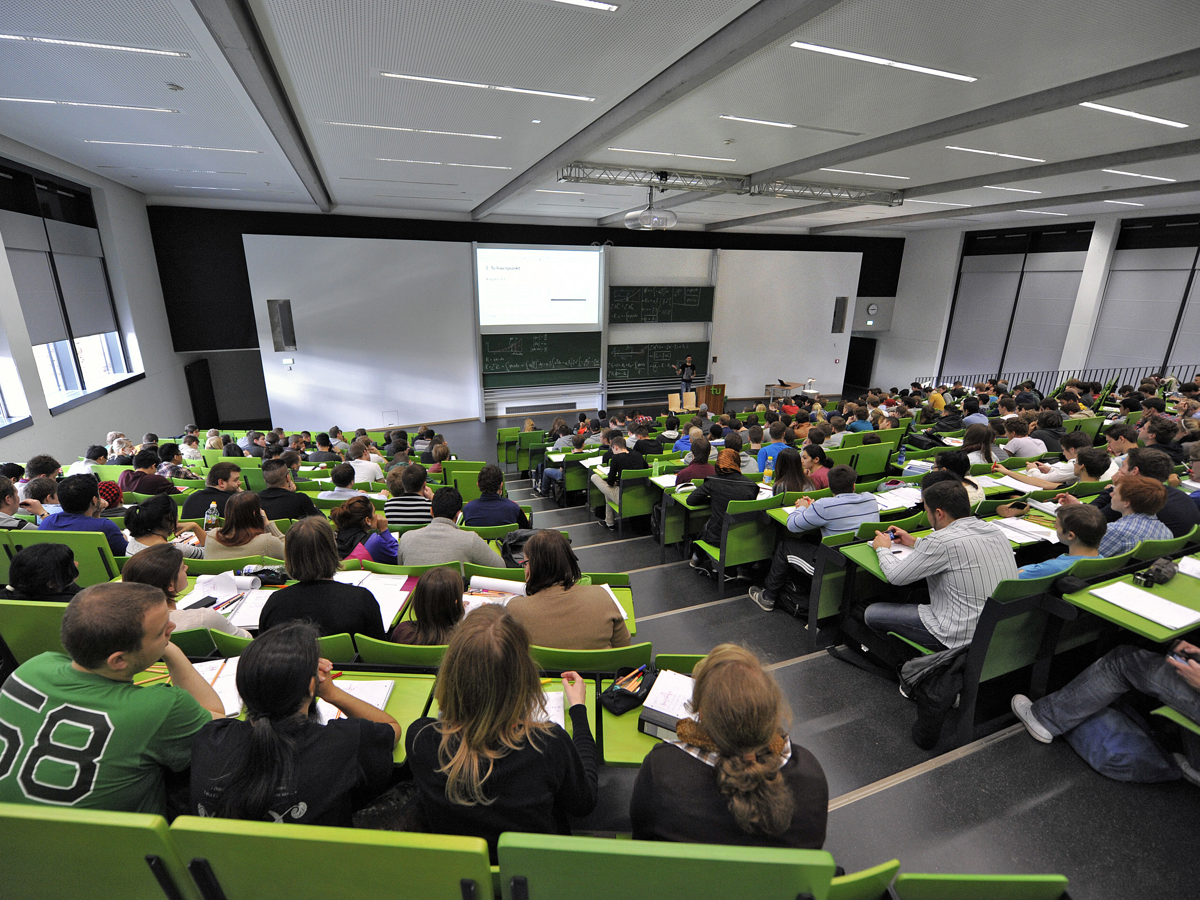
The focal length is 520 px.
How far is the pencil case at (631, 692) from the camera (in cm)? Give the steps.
Opposite edges: (651, 662), (613, 713)
True span: about 23.8 cm
Apparent span = sqrt((651 - 613)^2 + (713 - 662)^2) = 64 px
Depth = focal length * true span / apparent span = 520 * 23.8 / 64 = 193.4 cm
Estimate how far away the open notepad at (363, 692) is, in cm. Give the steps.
Opposite edges: (315, 705), (394, 685)
True span: about 29.9 cm
Apparent span = sqrt((394 - 315)^2 + (705 - 685)^2) = 81 px
Depth = focal length * true span / apparent span = 520 * 29.9 / 81 = 192.0 cm
